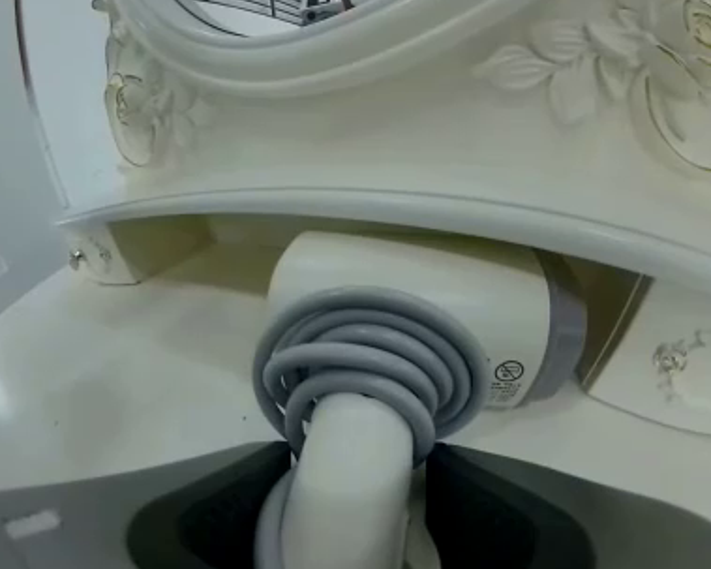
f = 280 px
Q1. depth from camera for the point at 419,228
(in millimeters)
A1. 114 mm

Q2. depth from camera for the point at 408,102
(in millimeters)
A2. 179 mm

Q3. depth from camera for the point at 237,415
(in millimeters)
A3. 134 mm

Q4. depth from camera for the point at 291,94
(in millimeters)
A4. 206 mm

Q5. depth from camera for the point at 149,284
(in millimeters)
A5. 269 mm

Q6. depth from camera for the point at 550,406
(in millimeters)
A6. 120 mm

